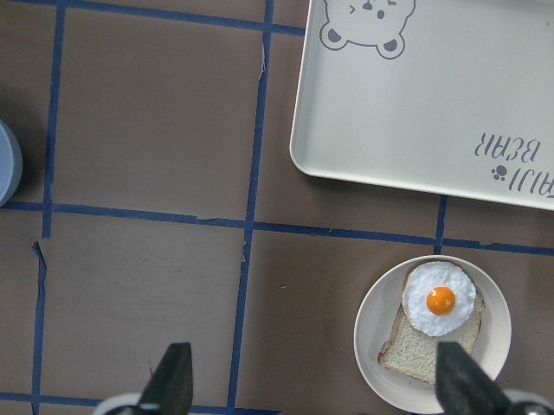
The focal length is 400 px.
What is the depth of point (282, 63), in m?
0.482
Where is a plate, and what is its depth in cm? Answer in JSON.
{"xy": [412, 395], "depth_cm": 50.9}
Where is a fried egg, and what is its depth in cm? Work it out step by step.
Pixel: (439, 293)
Opposite edges: (405, 313), (470, 281)
Size in the image = sqrt((470 - 405)^2 + (313 - 281)^2) = 72 px
Actual size ≈ 8.9 cm
Distance = focal length * actual size / size in the image = 400 * 8.9 / 72 = 49.4 cm
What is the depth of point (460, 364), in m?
0.127
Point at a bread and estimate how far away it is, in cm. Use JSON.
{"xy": [409, 354], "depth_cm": 49.7}
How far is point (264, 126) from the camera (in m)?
0.486
